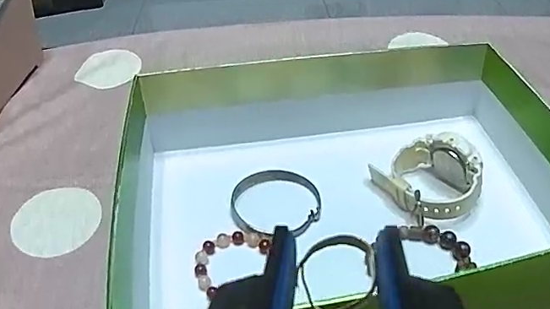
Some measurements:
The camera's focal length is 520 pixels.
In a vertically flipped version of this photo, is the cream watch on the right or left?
right
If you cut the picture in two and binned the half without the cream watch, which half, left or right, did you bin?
left
